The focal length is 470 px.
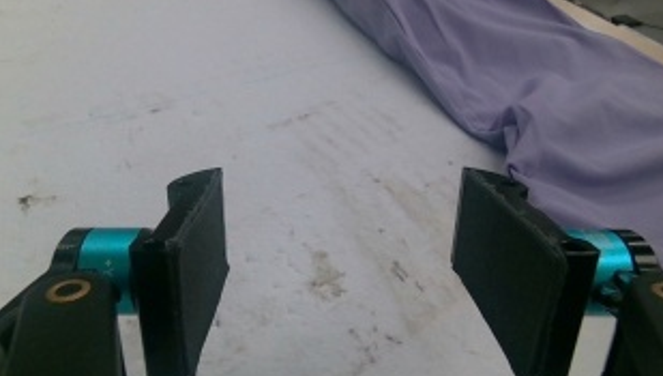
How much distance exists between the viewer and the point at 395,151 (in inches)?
9.60

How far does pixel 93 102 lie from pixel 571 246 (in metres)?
0.214

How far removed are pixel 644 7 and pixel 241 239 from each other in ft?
11.390

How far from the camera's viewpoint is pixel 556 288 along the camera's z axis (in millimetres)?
76

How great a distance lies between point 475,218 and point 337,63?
212mm

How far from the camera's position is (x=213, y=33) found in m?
0.291

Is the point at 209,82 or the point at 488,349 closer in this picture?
the point at 488,349

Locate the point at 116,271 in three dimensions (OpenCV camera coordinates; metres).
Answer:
(-0.036, 0.014, 0.076)

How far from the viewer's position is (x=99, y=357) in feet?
0.176

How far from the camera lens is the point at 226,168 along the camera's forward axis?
0.205 meters

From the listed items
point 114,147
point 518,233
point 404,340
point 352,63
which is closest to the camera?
point 518,233

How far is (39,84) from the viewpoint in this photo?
0.218m

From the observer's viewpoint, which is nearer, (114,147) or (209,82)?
(114,147)

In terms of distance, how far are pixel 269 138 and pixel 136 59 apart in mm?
94

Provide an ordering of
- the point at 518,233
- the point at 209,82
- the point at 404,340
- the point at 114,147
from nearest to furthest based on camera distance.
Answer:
the point at 518,233, the point at 404,340, the point at 114,147, the point at 209,82

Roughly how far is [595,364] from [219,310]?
0.139 m

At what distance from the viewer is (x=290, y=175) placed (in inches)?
8.35

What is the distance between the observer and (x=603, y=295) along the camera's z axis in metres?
0.080

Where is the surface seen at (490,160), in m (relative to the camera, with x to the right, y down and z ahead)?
(0.085, -0.015, 0.258)

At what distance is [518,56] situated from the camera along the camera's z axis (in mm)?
330

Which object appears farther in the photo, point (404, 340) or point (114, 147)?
point (114, 147)

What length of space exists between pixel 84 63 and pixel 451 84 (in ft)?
0.684

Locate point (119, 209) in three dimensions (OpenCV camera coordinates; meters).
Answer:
(-0.083, 0.008, 0.175)
